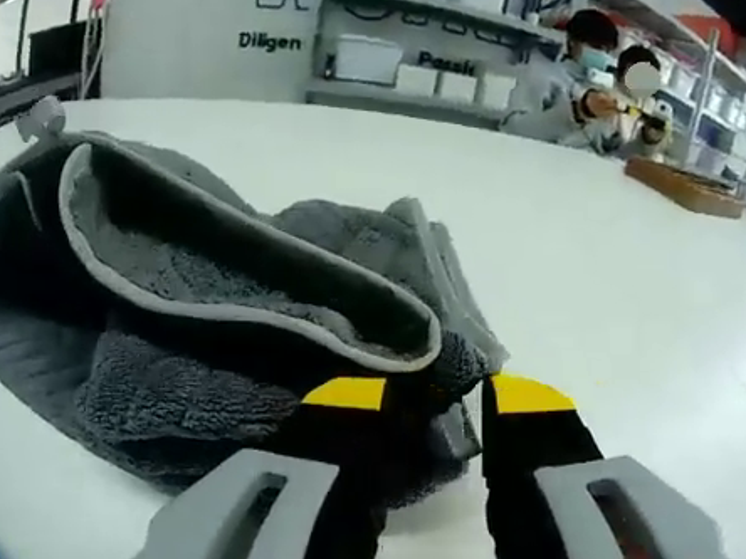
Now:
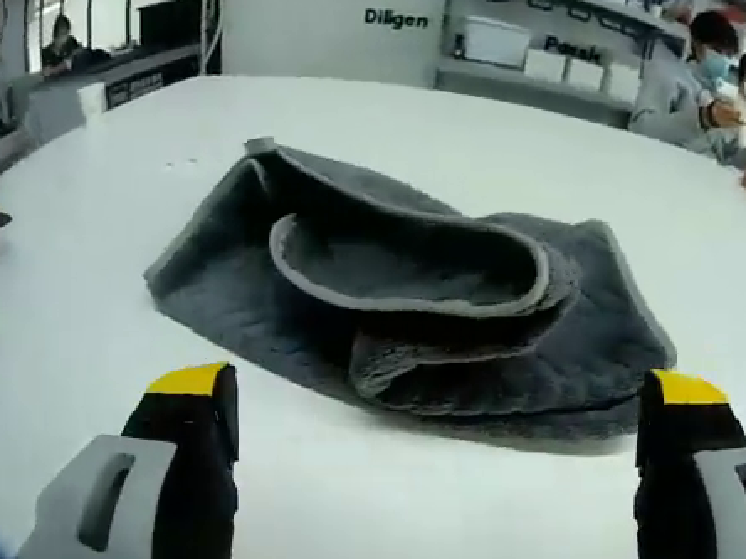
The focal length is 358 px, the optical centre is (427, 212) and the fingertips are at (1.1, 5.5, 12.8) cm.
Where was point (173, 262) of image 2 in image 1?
out of view
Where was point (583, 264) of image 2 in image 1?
[377, 253]
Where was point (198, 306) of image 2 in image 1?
out of view
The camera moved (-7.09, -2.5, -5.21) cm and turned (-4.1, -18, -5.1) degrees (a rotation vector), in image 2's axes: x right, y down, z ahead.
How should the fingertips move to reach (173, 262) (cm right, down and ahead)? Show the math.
Same point in image 1: out of view, so can't triangulate
Estimated depth ≈ 20.0 cm
Right of the camera ≈ -17.6 cm
Down from the camera ≈ 3.5 cm
Offset = (right, down, depth) - fingertips = (-17.6, 3.5, 20.0) - (1.1, 5.5, 12.8) = (-18.7, -2.0, 7.2) cm
Between the fingers? no
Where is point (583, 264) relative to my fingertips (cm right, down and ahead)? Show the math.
Same point in image 1: (377, 253)
Lens distortion: too large to triangulate
Estimated depth ≈ 23.0 cm
Right of the camera ≈ 10.9 cm
Down from the camera ≈ 3.6 cm
Offset = (right, down, depth) - fingertips = (10.9, 3.6, 23.0) - (1.1, 5.5, 12.8) = (9.8, -1.9, 10.2) cm
Between the fingers? no
